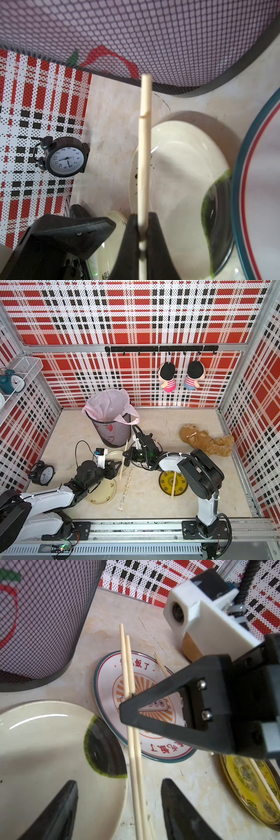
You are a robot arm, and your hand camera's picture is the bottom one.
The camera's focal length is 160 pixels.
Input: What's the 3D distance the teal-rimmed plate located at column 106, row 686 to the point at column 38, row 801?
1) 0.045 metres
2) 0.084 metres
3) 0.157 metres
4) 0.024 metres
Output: 3
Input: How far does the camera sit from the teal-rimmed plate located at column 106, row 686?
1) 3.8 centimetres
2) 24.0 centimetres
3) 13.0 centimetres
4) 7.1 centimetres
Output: 2
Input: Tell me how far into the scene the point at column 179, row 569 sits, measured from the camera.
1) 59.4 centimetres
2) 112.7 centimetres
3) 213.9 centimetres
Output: 1
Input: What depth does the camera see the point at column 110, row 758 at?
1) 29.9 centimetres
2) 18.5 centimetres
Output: 2
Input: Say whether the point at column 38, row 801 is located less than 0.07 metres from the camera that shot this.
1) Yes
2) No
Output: 2
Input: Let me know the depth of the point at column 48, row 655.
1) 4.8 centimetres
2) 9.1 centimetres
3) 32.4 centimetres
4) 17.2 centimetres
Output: 4
